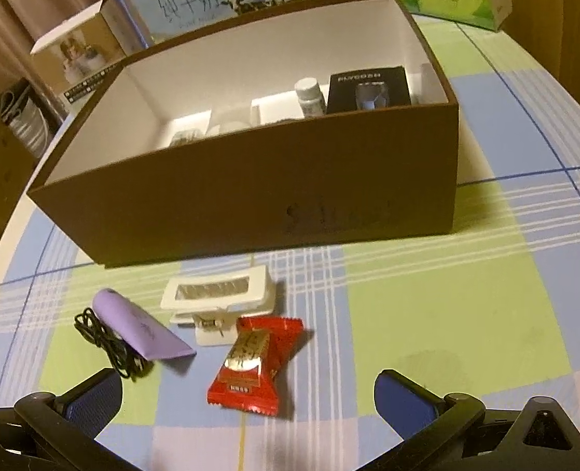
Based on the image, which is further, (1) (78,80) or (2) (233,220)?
(1) (78,80)

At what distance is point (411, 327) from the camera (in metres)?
0.248

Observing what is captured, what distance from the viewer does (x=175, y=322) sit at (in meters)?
0.292

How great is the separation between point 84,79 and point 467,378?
2.051ft

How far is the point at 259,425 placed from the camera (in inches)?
9.10

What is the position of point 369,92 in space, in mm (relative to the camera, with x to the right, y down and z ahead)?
(76, -136, 345)

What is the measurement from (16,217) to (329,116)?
53.2 cm

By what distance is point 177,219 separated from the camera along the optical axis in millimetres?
297

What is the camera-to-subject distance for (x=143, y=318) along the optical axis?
291mm

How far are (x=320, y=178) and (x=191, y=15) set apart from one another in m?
0.421

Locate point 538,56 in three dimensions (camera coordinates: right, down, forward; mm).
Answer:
(541, -396, 642)

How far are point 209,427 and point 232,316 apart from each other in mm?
82

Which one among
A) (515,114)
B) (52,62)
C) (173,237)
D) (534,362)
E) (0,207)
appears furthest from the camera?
(0,207)

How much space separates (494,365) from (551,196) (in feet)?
0.533

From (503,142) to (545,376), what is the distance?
0.222 metres

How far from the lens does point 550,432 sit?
2.60 inches

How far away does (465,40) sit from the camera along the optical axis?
0.457 m

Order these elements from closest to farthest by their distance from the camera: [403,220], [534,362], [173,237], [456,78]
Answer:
1. [534,362]
2. [403,220]
3. [173,237]
4. [456,78]

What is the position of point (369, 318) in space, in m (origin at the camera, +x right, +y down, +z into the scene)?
(0.056, 0.057, 0.261)

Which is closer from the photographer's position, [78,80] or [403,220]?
[403,220]

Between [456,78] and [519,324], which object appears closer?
[519,324]

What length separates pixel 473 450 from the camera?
0.076m

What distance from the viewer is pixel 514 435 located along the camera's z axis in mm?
64
